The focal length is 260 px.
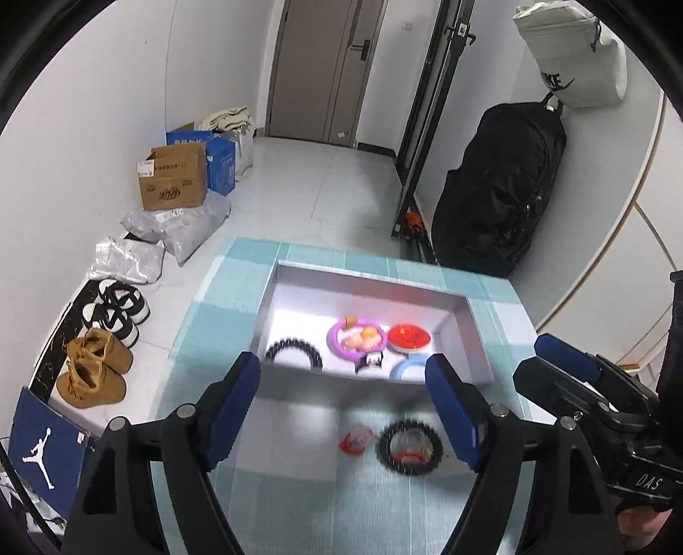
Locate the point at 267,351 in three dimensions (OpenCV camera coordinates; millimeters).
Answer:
(-63, 52, 217)

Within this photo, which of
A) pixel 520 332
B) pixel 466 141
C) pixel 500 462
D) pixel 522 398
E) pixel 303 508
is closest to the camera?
pixel 500 462

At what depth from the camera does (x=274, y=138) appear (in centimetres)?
208.0

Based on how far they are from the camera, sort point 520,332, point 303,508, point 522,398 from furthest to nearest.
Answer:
point 520,332 → point 522,398 → point 303,508

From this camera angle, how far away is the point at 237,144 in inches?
44.51

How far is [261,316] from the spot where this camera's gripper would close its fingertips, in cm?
8.3

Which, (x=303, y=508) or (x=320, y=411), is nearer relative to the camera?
(x=303, y=508)

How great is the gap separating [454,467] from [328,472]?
0.107 m

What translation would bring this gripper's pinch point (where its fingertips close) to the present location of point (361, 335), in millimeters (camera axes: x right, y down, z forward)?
(18, 4, 102)

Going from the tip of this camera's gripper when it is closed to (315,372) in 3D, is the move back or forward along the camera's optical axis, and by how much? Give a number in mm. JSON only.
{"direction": "forward", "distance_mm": 25}

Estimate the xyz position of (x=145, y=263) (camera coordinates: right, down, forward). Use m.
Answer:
(-0.672, -0.096, 0.719)

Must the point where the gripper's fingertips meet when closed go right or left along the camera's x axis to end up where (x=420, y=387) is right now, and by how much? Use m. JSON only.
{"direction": "right", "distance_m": 0.055}

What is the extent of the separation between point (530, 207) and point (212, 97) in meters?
1.661

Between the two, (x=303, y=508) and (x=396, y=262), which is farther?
(x=396, y=262)

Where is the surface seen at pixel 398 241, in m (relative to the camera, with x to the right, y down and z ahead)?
(0.266, -0.229, 1.174)

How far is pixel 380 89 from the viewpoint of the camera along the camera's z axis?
1750mm

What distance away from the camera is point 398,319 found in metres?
0.259

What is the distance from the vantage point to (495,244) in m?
0.469

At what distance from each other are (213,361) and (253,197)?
1223 millimetres

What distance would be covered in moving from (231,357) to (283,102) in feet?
8.032

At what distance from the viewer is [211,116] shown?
1.023m

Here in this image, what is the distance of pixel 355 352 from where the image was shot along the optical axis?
0.224 metres

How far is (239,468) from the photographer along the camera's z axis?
149mm

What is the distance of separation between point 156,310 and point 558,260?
106.6 cm

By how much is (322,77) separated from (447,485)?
8.296 feet

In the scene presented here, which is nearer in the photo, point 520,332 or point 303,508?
point 303,508

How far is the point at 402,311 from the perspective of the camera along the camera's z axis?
25.2cm
